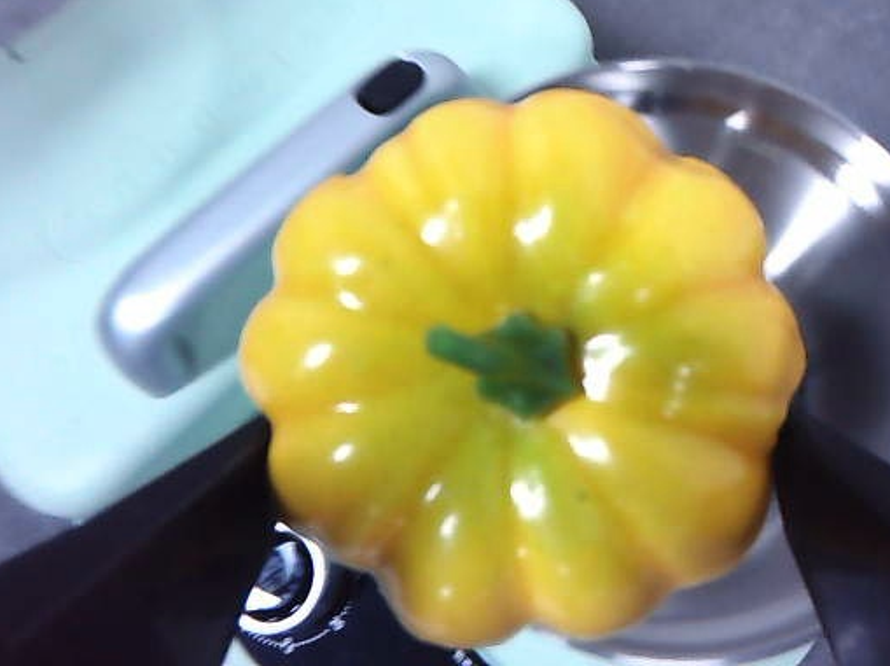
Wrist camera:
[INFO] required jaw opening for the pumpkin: 3 inches
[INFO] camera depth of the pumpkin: 4 inches
